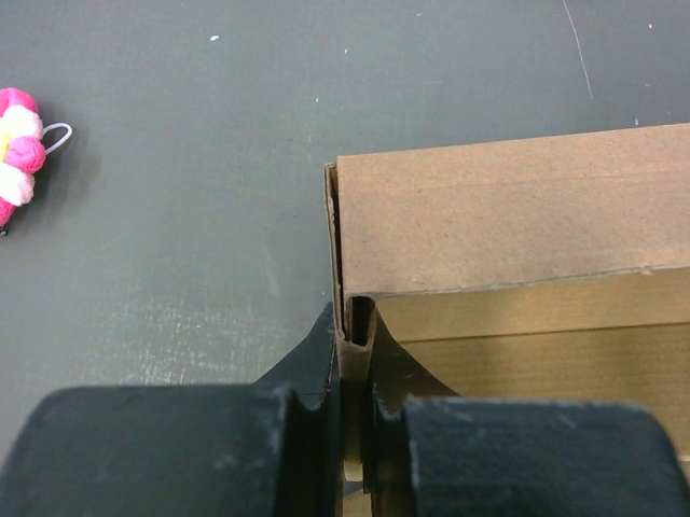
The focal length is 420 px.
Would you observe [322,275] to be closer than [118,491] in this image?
No

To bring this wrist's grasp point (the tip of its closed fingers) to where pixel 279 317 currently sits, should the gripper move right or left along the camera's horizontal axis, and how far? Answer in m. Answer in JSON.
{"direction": "left", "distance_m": 0.030}

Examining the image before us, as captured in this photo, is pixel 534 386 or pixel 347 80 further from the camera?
pixel 347 80

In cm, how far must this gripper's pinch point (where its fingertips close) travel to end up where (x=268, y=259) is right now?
5.0

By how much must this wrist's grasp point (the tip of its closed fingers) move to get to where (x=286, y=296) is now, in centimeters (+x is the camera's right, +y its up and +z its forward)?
(-2.8, 0.4, 2.7)

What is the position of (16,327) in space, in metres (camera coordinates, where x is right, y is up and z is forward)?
(-0.144, -0.030, 0.179)

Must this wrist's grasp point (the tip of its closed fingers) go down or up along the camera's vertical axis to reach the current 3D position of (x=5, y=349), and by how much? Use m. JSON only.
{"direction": "down", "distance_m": 0.019}

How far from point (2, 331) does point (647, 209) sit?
233 mm

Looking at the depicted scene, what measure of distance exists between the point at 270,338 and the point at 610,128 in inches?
6.77

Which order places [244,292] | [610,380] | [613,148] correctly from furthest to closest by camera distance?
[244,292]
[610,380]
[613,148]

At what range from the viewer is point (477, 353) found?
0.156m

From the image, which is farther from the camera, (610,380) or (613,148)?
(610,380)

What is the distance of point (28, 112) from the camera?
174mm

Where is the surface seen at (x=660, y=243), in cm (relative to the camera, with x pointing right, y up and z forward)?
(5.6, 0.3, 7.6)

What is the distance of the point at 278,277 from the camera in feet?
0.582

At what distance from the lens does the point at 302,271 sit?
0.177 m

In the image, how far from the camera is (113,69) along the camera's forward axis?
199 millimetres

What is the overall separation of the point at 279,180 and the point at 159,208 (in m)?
0.055

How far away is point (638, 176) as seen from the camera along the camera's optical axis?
84 mm

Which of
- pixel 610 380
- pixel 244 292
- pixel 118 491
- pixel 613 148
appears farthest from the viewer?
pixel 244 292

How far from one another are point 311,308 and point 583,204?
116 mm

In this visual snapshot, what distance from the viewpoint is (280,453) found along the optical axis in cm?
3.5

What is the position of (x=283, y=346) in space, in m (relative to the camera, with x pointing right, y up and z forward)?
(-0.028, -0.036, 0.172)

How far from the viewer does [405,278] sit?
0.245ft

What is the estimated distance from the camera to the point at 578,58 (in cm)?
18.8

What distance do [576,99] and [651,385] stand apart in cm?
12.1

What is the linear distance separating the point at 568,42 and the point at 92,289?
9.40 inches
